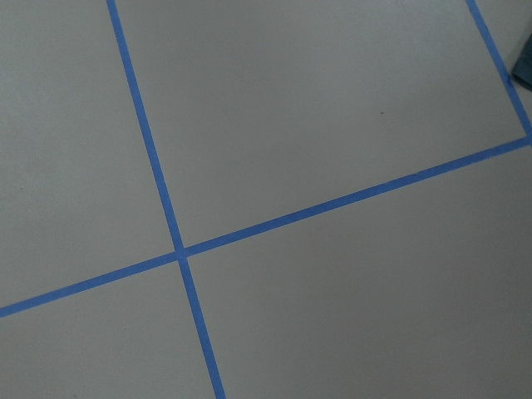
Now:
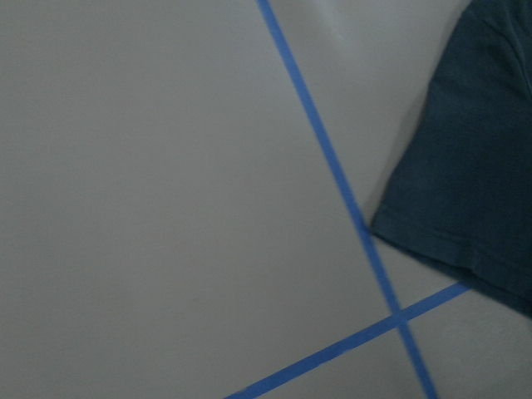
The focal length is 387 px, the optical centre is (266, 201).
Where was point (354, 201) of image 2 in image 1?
[499, 56]
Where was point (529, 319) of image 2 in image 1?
out of view
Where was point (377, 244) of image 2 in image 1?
[516, 86]
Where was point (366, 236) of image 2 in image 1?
[507, 80]
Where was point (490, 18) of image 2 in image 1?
out of view
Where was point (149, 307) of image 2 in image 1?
[354, 116]
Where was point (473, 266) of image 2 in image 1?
out of view
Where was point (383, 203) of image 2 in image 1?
[522, 57]
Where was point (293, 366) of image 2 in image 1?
[452, 162]
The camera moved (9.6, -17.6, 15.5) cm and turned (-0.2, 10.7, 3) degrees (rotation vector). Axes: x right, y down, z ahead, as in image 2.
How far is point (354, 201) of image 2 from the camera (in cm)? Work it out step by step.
Same point in image 1: (499, 56)
Lens distortion: small
Corrected for the turn = (499, 56) rotated by (0.2, -10.7, -3) degrees = (403, 58)
Disparity in y = 58 - 201 = -143 px
Pixels from centre = 58 - 201 = -143 px
Depth = (focal length * move down - pixels from centre * move ahead) / disparity = (387 * (-17.6) - (-143) * 15.5) / (-143) = (-6811.2 - (-2216.5)) / (-143) = -4594.7 / (-143) = 32.1 cm
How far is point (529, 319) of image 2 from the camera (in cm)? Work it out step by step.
Same point in image 1: out of view, so can't triangulate
Estimated depth ≈ 32.0 cm
